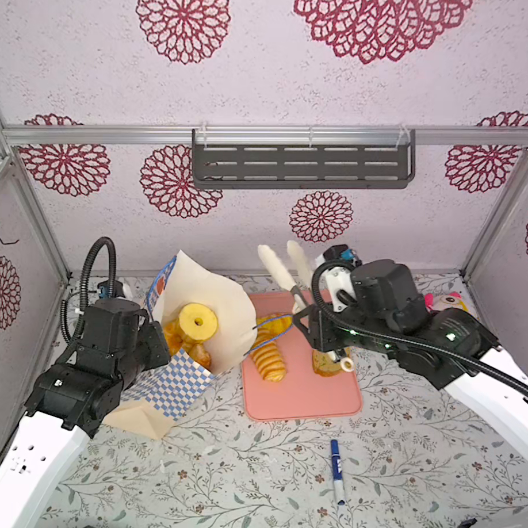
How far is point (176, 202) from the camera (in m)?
1.106
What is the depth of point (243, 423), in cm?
94.8
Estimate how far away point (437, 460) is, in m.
0.891
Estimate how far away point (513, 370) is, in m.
0.453
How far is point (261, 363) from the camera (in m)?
1.005
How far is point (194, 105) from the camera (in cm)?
91.7
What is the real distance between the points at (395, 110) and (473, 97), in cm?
16.2
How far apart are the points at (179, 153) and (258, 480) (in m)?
0.748
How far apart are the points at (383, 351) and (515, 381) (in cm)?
14.8
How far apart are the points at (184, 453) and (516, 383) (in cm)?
65.6
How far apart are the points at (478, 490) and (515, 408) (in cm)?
53.1
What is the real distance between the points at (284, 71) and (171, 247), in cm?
54.7
